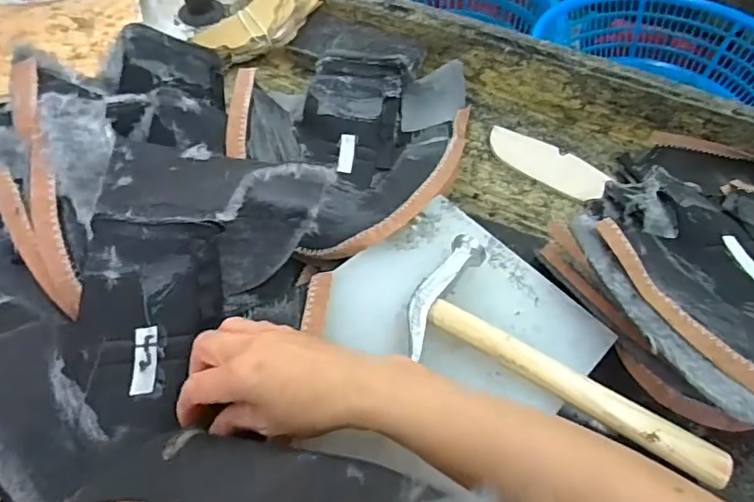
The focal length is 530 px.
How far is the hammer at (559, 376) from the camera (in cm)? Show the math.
Edges: (444, 261), (719, 488)
True size across the line of sight ≈ 26.4 cm
Apparent size = √((719 − 444)² + (488 − 261)²) = 357 px
Distance = focal length × true size ÷ apparent size = 530 × 26.4 ÷ 357 = 39.2 cm
